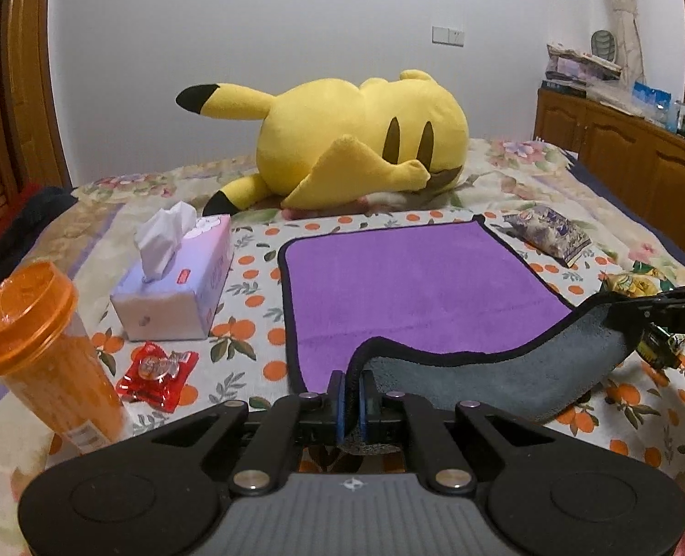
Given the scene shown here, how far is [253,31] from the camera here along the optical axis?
1169 mm

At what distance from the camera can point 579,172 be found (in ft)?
2.588

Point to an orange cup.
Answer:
[48,349]

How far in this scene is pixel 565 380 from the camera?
19.5 cm

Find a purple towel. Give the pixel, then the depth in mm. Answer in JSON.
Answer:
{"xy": [411, 284], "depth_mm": 345}

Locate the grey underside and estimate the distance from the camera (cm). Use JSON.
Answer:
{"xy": [498, 376], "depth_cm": 19.4}

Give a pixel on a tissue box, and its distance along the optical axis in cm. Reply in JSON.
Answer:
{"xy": [177, 284], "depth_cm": 26.3}

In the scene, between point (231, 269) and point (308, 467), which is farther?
point (231, 269)

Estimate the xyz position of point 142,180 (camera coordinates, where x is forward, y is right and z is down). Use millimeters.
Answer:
(717, -493, -248)

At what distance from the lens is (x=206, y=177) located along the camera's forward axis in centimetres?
73.4

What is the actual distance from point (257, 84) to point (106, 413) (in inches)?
59.29

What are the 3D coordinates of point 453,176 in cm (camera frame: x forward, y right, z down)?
(56.8, 19.6, -18.3)

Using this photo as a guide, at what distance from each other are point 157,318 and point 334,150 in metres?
0.309

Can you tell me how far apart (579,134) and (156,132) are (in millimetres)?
2012

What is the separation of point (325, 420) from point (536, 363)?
173 millimetres

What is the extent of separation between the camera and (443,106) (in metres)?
0.517

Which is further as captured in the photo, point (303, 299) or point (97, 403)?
point (303, 299)

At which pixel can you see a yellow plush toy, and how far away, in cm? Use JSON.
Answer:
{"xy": [351, 138], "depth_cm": 43.5}

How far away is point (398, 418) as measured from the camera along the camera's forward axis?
3.74 inches

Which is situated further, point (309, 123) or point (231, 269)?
point (309, 123)

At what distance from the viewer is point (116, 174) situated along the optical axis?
1.389m

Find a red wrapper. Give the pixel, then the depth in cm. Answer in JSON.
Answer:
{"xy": [158, 367], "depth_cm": 24.1}

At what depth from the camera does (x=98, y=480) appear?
0.154 ft
